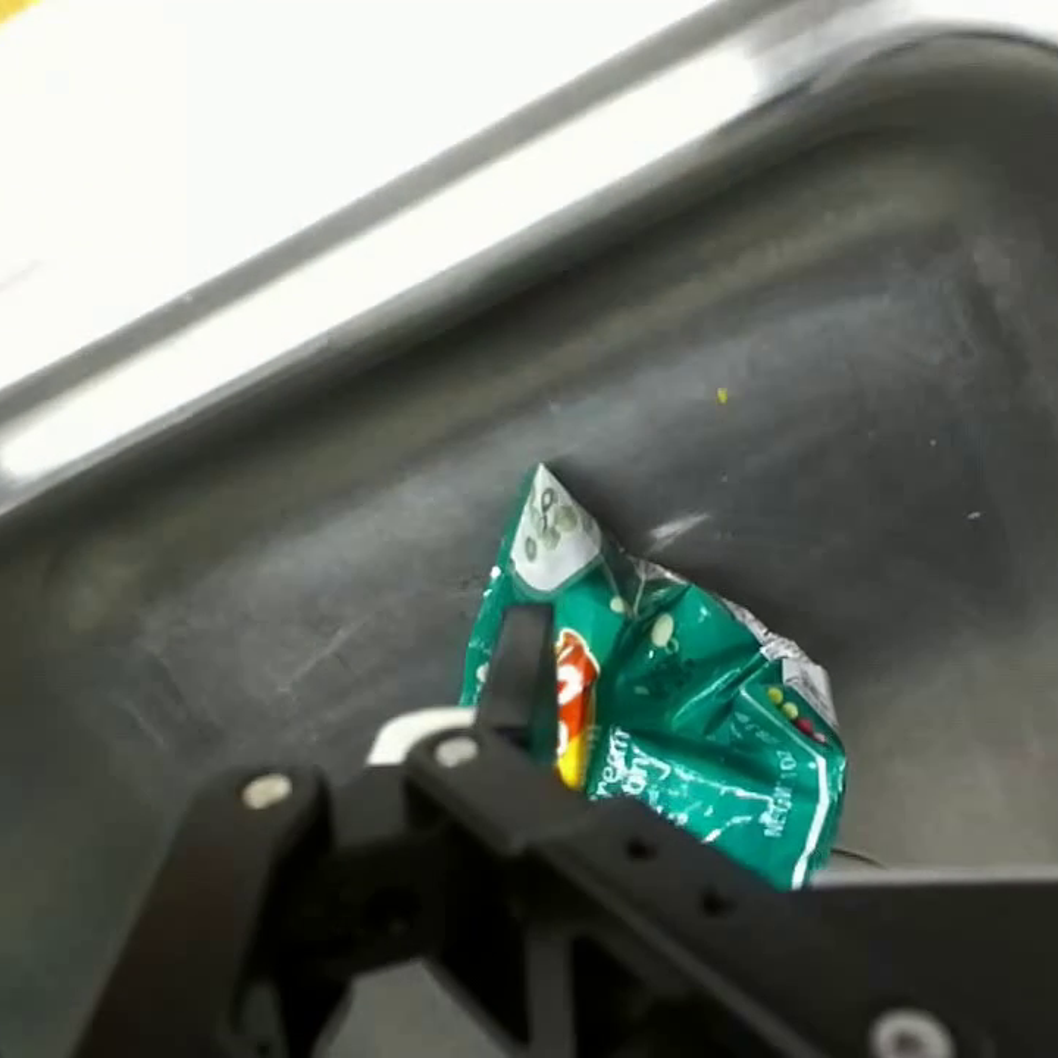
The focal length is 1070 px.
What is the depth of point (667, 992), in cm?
8.0
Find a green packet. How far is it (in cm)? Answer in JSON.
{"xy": [688, 725], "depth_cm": 33.8}
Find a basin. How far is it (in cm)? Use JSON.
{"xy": [885, 379], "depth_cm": 34.1}
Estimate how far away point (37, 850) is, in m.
0.332
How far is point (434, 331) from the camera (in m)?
0.344
